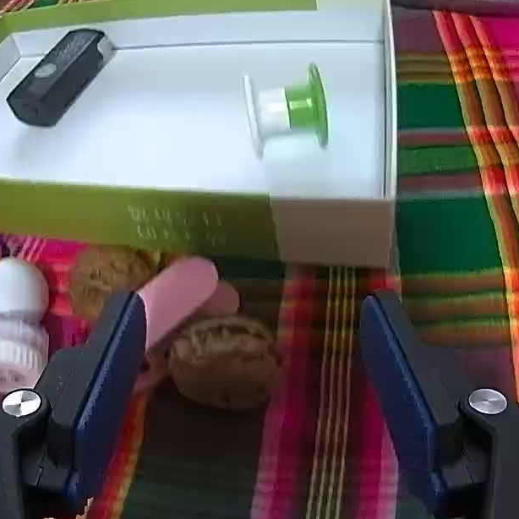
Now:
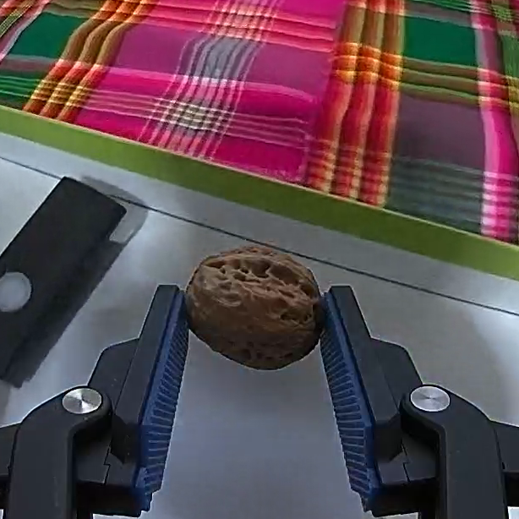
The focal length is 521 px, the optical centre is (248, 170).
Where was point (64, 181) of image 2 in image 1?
[71, 32]
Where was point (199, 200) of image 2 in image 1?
[142, 25]
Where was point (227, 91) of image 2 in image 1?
hidden
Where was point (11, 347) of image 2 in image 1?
[46, 89]
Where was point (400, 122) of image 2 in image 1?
out of view
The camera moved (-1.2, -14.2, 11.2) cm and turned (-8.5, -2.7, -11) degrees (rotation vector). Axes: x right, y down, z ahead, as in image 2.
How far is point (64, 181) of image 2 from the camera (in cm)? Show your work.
Same point in image 1: (71, 32)
Lens distortion: too large to triangulate
Depth by eye ~ 15.9 cm
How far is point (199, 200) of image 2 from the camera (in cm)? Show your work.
Same point in image 1: (142, 25)
Lens distortion: too large to triangulate
Depth by eye ~ 15.8 cm
